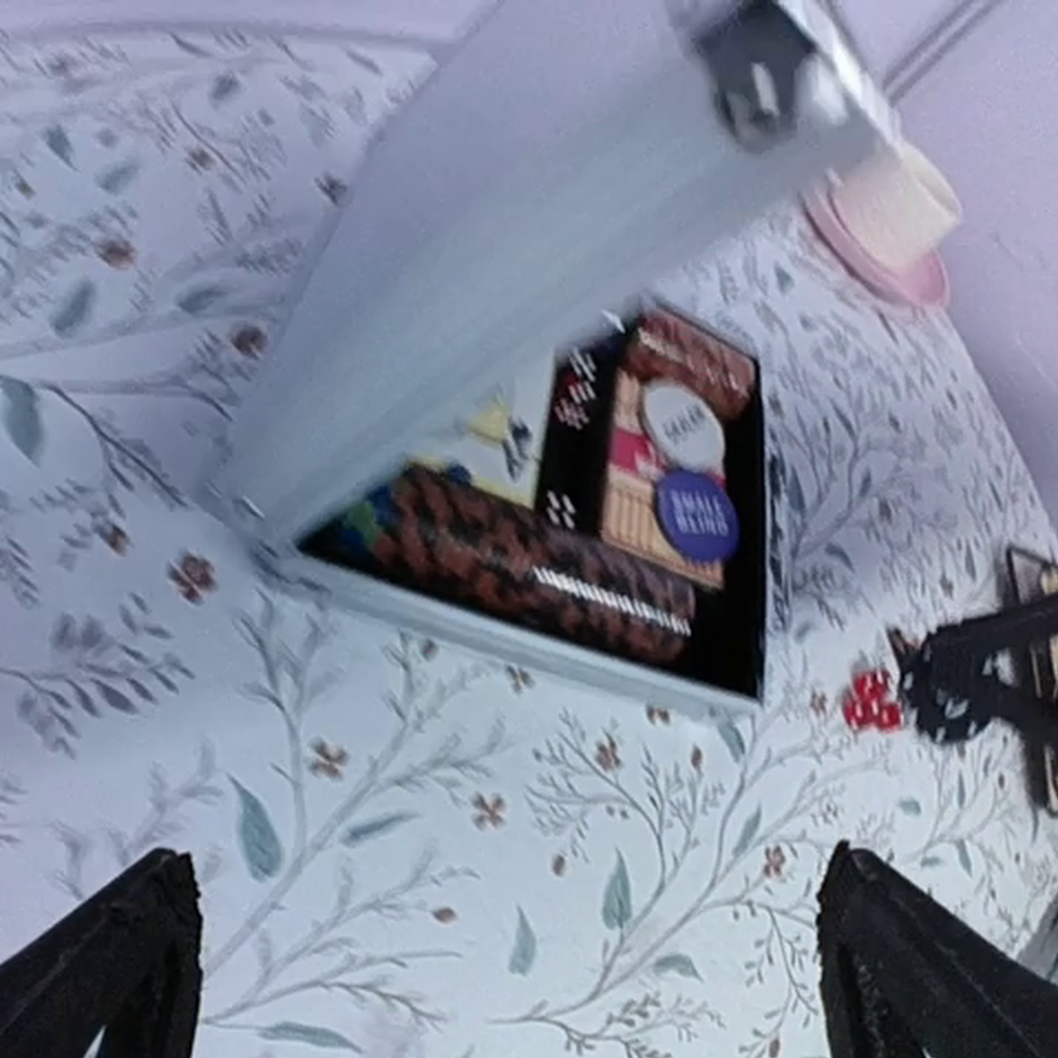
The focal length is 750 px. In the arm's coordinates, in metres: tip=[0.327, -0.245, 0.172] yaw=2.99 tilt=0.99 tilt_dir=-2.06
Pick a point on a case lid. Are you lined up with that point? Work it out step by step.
Case lid: pixel (566, 160)
Where the gripper would land if it went straight down: (289, 873)
Gap right in the picture ≈ -0.011 m, ignoring height (the point only appears right of the landing spot because of the viewpoint)
Gap up in the picture ≈ 0.096 m
Picture right, in the arm's axes = (cos(yaw), sin(yaw)) = (cos(2.99), sin(2.99)) = (-0.989, 0.151)
Picture up, in the arm's axes = (-sin(yaw), cos(yaw)) = (-0.151, -0.989)
Move = gap right × picture right + gap up × picture up = -0.011 × (-0.989, 0.151) + 0.096 × (-0.151, -0.989) = (-0.004, -0.097) m
Goal = tip + move = (0.327, -0.245) + (-0.004, -0.097) = (0.323, -0.342) m
Distance to move = √((-0.004)² + (-0.097)²) = 0.097 m
Lined up (within 0.02 m)? 0.097 ≥ 0.02, so no
